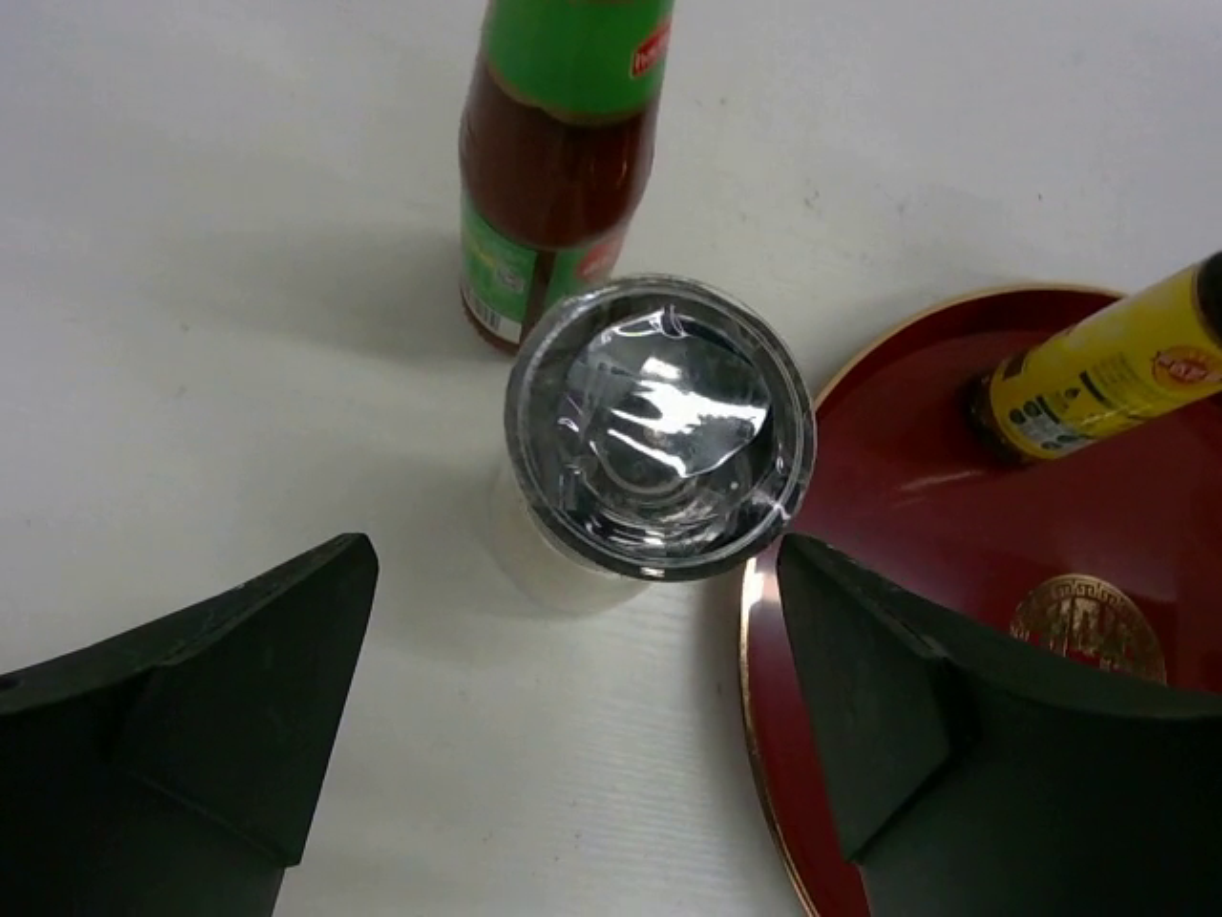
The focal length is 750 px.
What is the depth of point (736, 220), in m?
0.314
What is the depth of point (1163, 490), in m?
0.314
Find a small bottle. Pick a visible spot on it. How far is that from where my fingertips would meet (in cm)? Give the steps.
Where the fingertips would meet: pixel (573, 552), depth ~ 14.9 cm
Small bottle: pixel (1142, 358), depth ~ 22.7 cm
Forward = object depth - fingertip depth = 22.7 - 14.9 = 7.8 cm
Right of the fingertips ~ 17.3 cm
Down from the fingertips ~ -5.1 cm
Total distance = sqrt(forward**2 + right**2 + down**2) = sqrt(7.8**2 + 17.3**2 + (-5.1)**2) = 19.7 cm
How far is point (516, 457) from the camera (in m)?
0.142
